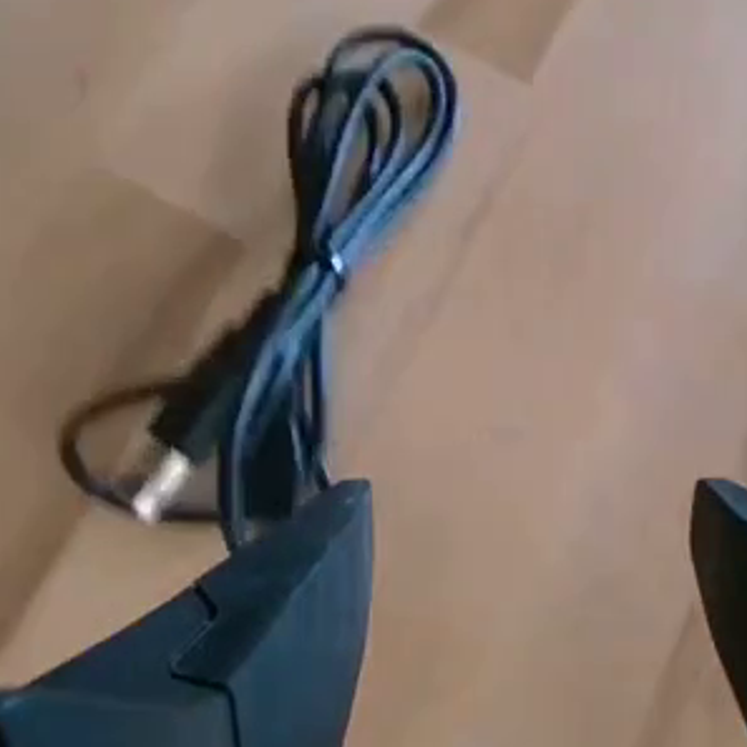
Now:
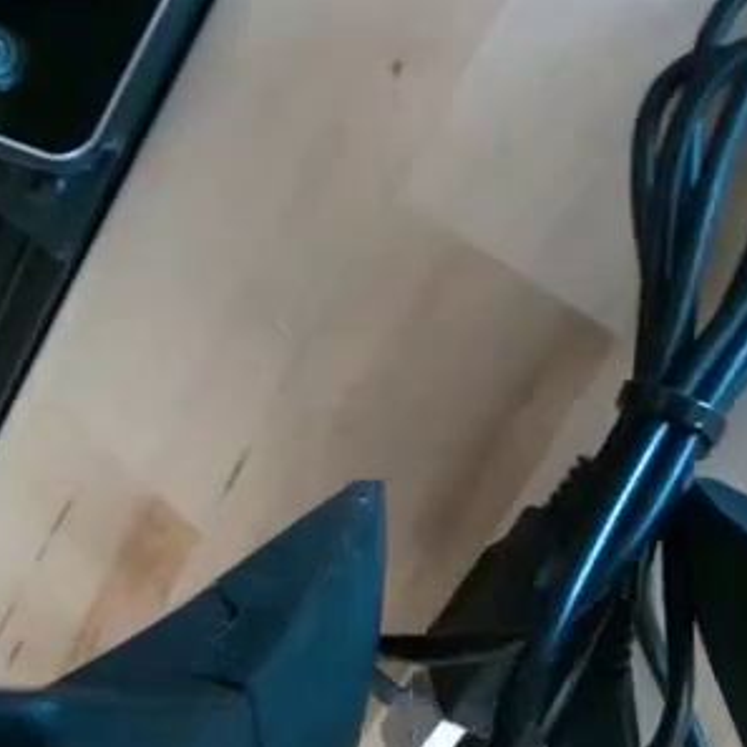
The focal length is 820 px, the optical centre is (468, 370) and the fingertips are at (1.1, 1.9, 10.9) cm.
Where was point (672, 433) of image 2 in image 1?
[320, 271]
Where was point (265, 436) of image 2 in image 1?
out of view
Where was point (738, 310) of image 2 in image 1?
[355, 212]
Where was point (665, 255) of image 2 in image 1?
[314, 176]
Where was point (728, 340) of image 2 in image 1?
[351, 224]
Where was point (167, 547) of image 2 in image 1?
out of view
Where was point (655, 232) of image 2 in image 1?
[307, 163]
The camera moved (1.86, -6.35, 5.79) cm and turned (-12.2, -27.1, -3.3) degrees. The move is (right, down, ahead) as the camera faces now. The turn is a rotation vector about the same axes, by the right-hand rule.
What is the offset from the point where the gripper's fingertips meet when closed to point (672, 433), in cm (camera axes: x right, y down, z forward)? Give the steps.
Same point in image 1: (320, 271)
Lens distortion: small
Without the rotation = (320, 271) rotated by (12.2, 27.1, 3.3) degrees = (733, 80)
Parallax in y = 80 − 433 = -353 px
Pixels from centre = 80 − 370 = -290 px
Depth = (focal length × move down − pixels from centre × move ahead) ÷ parallax = (820 × (-6.35) − (-290) × 5.79) ÷ (-353) = (-5207 − (-1679.1)) ÷ (-353) = -3527.9 ÷ (-353) = 10.0 cm
Right of the camera = (x − centre x) × depth ÷ focal length = (672 − 468) × 10.0 ÷ 820 = 2.5 cm
Down from the camera = (y − centre y) × depth ÷ focal length = (433 − 370) × 10.0 ÷ 820 = 0.8 cm
Offset = (right, down, depth) − fingertips = (2.5, 0.8, 10.0) − (1.1, 1.9, 10.9) = (1.4, -1.1, -0.9) cm
If I closed now, would that point be between the fingertips? maybe
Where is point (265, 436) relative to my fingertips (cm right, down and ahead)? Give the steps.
Same point in image 1: out of view, so can't triangulate
Depth ≈ 14.1 cm
Right of the camera = (x − centre x) × depth ÷ focal length = (265 − 468) × 14.1 ÷ 820 = -3.5 cm
Down from the camera = (y − centre y) × depth ÷ focal length = (436 − 370) × 14.1 ÷ 820 = 1.1 cm
Offset = (right, down, depth) − fingertips = (-3.5, 1.1, 14.1) − (1.1, 1.9, 10.9) = (-4.6, -0.8, 3.2) cm
If I closed now, would that point be between the fingertips? no
